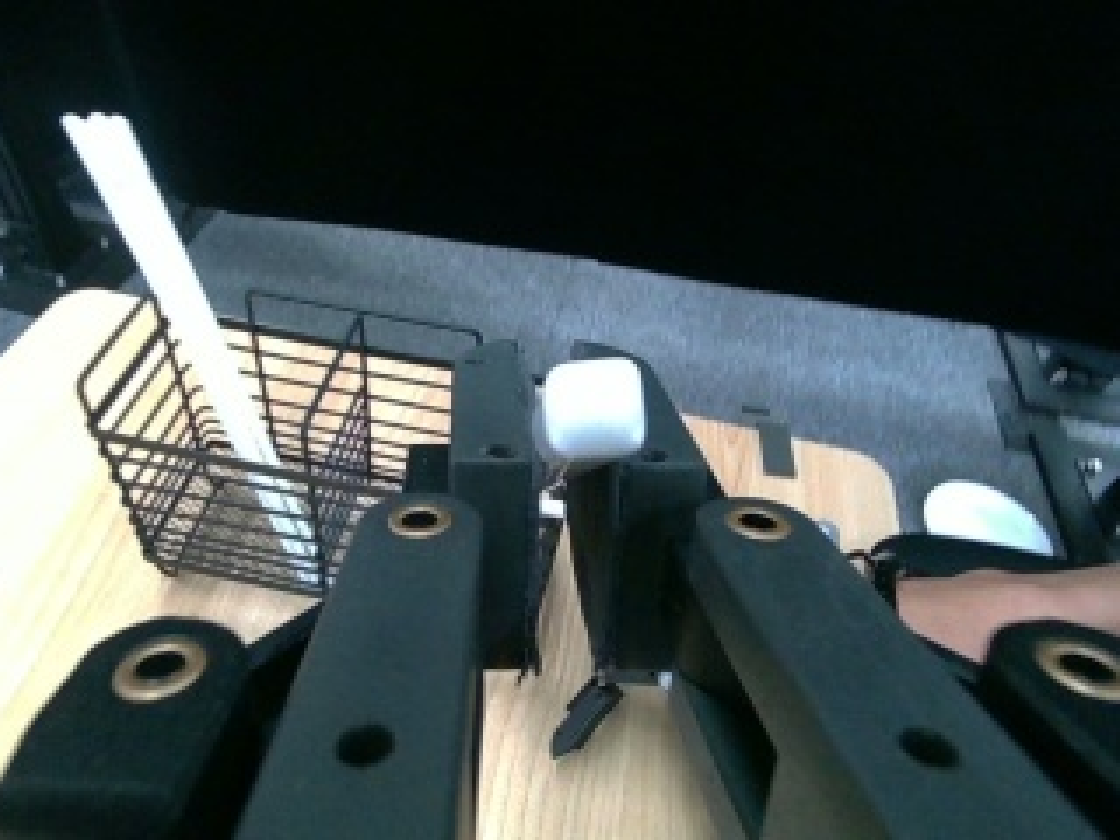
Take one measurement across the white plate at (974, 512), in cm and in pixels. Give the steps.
Real size ≈ 19.8 cm
Opposite edges: (925, 503), (1042, 525)
Size in the image = √((1042 - 925)² + (525 - 503)²) = 119 px
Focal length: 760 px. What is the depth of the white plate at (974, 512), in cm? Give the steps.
Distance = focal length × real size / size in the image = 760 × 19.8 / 119 = 126.5 cm
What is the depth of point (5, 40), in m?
1.239
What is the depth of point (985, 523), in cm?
124.0
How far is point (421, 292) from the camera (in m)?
1.580
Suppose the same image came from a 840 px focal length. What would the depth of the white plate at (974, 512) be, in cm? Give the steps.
Distance = focal length × real size / size in the image = 840 × 19.8 / 119 = 139.8 cm
